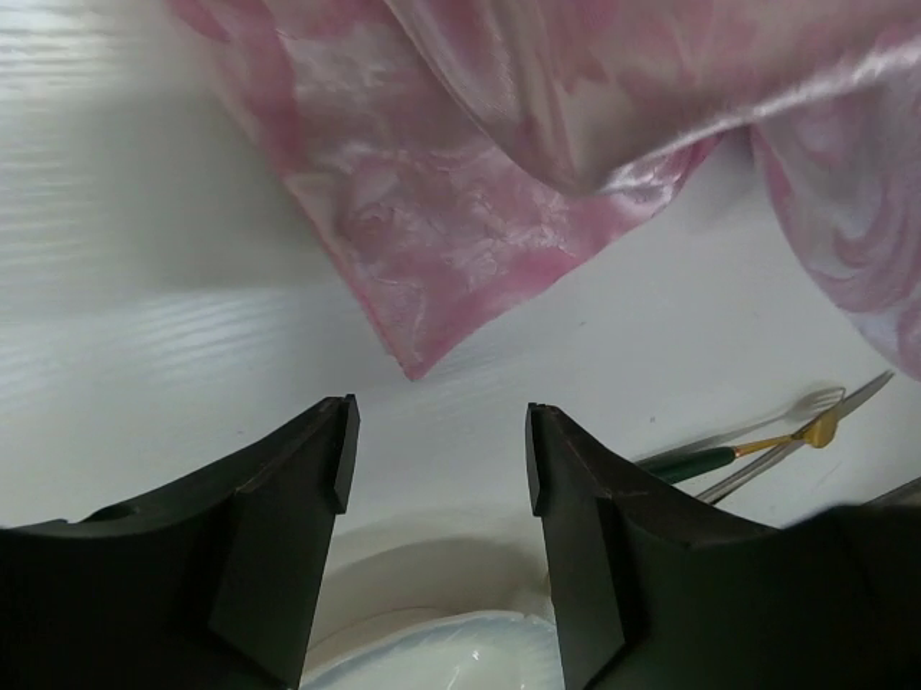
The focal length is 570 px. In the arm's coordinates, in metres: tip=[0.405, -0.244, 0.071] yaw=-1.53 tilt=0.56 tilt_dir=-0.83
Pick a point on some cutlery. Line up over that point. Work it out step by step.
Cutlery: at (763, 444)
Going straight down, the gripper lands at: (381, 336)
Error right in the image ≈ 0.217 m
Error up in the image ≈ -0.118 m
Image right, in the arm's axes = (cos(yaw), sin(yaw)) = (cos(-1.53), sin(-1.53)) = (0.041, -0.999)
Image up, in the arm's axes = (-sin(yaw), cos(yaw)) = (0.999, 0.041)
Move = error right × image right + error up × image up = 0.217 × (0.041, -0.999) + (-0.118) × (0.999, 0.041) = (-0.109, -0.222) m
Target = tip + move = (0.405, -0.244) + (-0.109, -0.222) = (0.296, -0.466) m
Length of the move = √((-0.109)² + (-0.222)²) = 0.247 m
Lined up already (within 0.02 m)? 0.247 ≥ 0.02, so no
